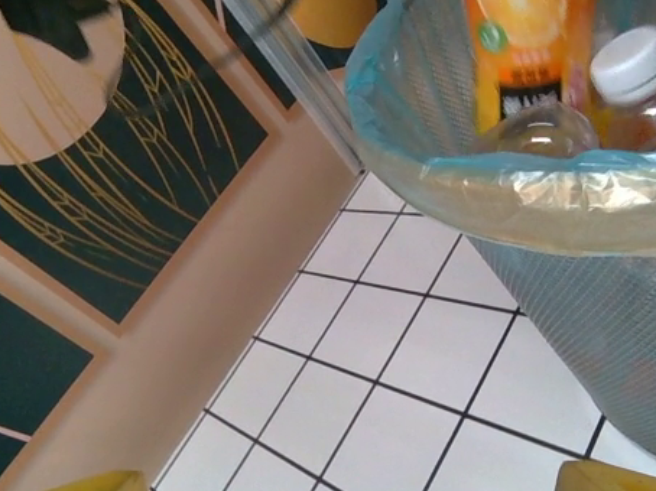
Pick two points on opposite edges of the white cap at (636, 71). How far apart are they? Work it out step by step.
Physical span ≈ 3.1 cm
Endpoints: (615, 40), (652, 95)
Span in pixels = √((652 − 615)² + (95 − 40)²) = 66 px
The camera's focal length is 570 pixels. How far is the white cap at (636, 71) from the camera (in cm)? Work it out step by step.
Distance from the camera = focal length × physical span ÷ span in pixels = 570 × 3.1 ÷ 66 = 26.8 cm
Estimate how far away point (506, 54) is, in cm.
25.6
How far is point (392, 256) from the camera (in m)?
0.627
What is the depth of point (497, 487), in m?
0.404
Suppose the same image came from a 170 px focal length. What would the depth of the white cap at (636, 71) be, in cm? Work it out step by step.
Distance from the camera = focal length × physical span ÷ span in pixels = 170 × 3.1 ÷ 66 = 8.0 cm
